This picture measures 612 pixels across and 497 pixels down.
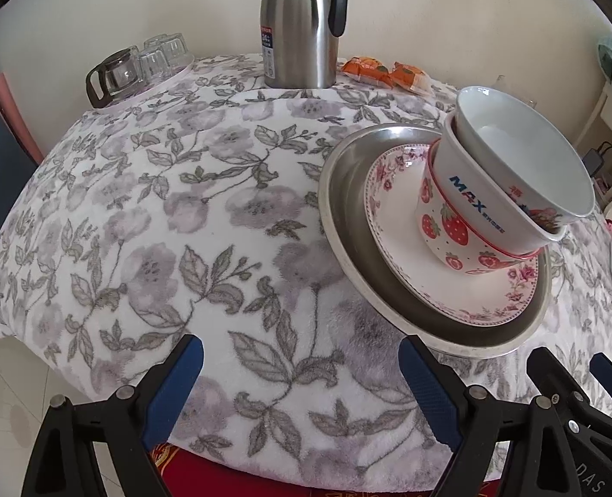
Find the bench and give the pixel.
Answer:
[171,228]

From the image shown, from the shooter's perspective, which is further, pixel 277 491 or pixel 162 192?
pixel 162 192

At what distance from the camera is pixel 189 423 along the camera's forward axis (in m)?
0.156

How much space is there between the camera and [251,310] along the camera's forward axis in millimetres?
206

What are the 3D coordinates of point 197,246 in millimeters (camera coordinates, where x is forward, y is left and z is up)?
(235, 102, 3)

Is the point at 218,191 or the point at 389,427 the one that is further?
the point at 218,191

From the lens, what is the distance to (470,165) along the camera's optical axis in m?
0.116

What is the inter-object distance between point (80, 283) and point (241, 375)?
0.691 feet

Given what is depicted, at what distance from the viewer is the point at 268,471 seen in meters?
0.141

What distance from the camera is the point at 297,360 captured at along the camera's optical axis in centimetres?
18.7

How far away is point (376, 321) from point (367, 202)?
0.094 m

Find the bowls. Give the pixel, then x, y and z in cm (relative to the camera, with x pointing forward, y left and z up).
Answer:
[511,185], at (10.0, -10.2, 3.3)

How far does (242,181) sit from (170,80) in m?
0.380

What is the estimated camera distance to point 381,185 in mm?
217

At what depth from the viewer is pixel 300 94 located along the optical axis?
0.365m

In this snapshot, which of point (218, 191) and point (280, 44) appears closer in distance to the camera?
point (218, 191)

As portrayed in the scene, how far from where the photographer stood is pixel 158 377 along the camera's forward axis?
0.074 metres

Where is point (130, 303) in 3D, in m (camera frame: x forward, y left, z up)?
(0.204, 0.163, -0.049)

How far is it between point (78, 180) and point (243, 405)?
0.406 meters
